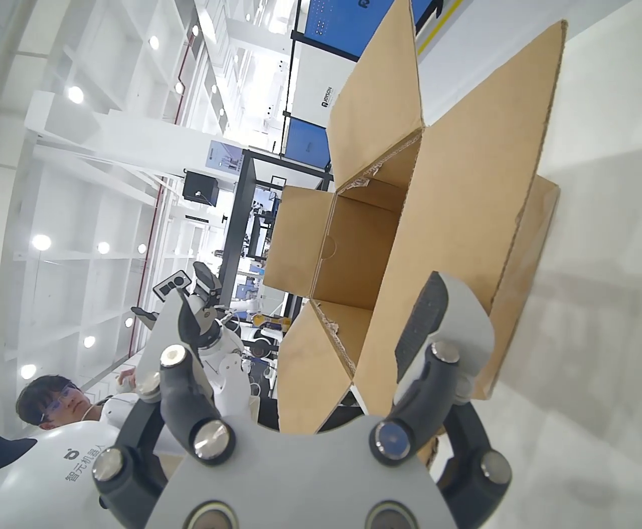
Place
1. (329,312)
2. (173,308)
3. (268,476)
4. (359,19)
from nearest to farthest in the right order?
(268,476), (173,308), (329,312), (359,19)

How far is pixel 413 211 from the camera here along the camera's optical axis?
20.7cm

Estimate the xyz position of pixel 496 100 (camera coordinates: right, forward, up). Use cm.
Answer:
(11.3, 14.3, 10.0)

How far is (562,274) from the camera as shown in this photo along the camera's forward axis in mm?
212

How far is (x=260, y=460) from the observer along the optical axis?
56 millimetres

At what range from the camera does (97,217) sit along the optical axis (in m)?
3.934

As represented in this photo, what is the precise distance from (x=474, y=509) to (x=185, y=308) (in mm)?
118

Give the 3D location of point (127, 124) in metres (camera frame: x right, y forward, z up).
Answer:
(-2.455, 2.976, 1.747)

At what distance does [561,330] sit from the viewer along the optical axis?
0.663ft

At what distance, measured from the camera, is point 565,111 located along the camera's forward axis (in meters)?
0.229

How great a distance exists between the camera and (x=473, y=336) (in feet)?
0.250

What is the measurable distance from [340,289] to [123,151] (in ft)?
12.745

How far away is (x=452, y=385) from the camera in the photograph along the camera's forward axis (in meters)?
0.066

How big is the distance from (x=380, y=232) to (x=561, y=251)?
0.320 m

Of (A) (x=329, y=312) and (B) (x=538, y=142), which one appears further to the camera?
(A) (x=329, y=312)

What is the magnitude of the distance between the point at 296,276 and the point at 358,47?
9.438 ft

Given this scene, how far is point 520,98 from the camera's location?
126mm

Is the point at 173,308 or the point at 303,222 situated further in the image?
the point at 303,222

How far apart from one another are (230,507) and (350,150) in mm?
401

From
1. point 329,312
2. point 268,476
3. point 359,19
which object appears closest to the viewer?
point 268,476

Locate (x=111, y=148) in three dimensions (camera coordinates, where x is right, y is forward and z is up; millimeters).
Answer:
(-2673, 2989, 1447)

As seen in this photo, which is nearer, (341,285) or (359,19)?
(341,285)

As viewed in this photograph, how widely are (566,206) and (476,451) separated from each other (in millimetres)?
271
